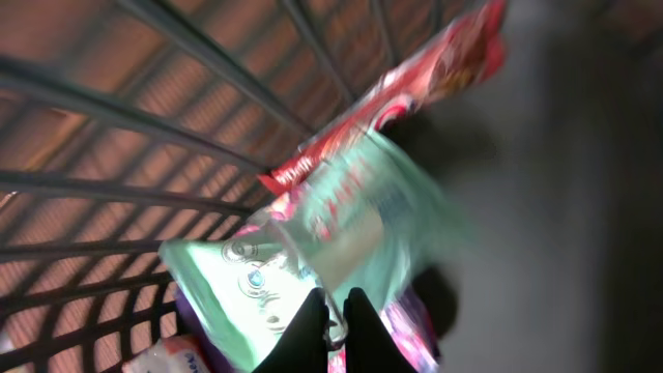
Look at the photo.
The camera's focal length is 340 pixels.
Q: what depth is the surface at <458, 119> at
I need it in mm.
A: Roughly 233 mm
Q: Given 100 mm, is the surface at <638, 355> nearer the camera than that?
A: Nope
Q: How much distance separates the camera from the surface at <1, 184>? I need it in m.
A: Roughly 0.11 m
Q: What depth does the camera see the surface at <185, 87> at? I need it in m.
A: Roughly 0.12 m
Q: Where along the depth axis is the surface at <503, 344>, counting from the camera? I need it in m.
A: Roughly 0.22 m
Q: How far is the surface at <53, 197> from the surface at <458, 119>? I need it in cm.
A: Roughly 23 cm
